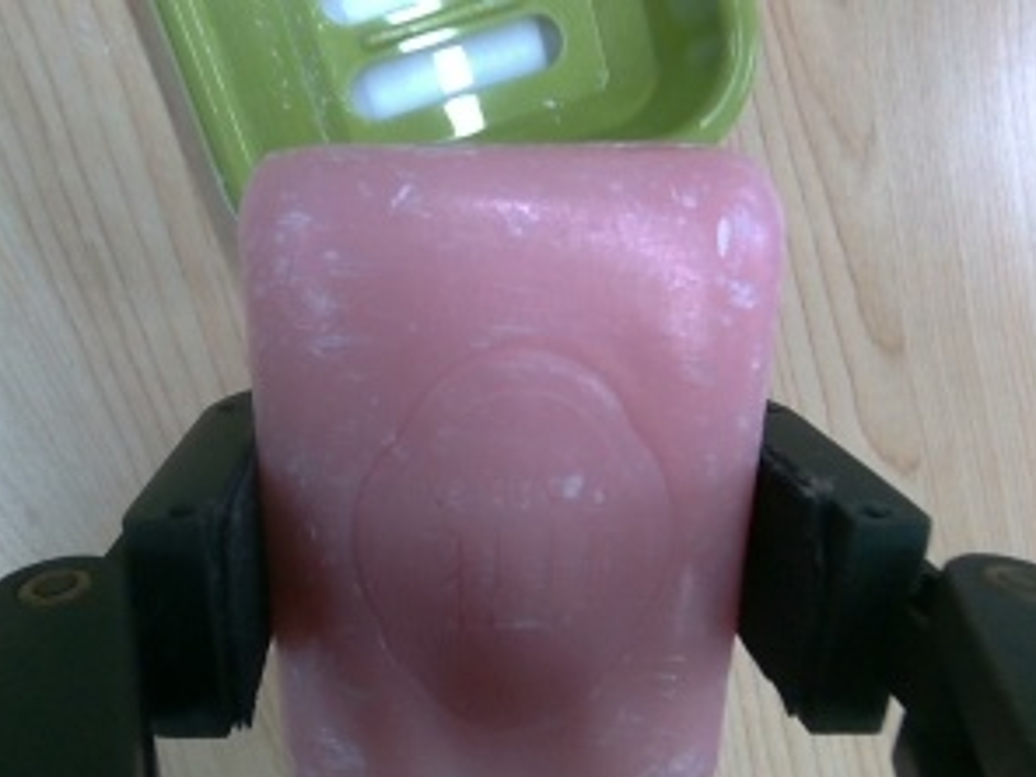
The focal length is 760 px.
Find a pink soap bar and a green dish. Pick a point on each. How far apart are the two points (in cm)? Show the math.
Pink soap bar: pixel (516, 295), depth ≈ 6.2 cm
Green dish: pixel (645, 78), depth ≈ 14.1 cm
Difference in the image plane ≈ 6.2 cm
Depth difference = 14.1 - 6.2 = 7.9 cm
Total distance = √(difference in the image plane² + depth difference²) = √(6.2² + 7.9²) = 10.0 cm
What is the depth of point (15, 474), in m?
0.16
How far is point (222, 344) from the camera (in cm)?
16.0
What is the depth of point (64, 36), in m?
0.14
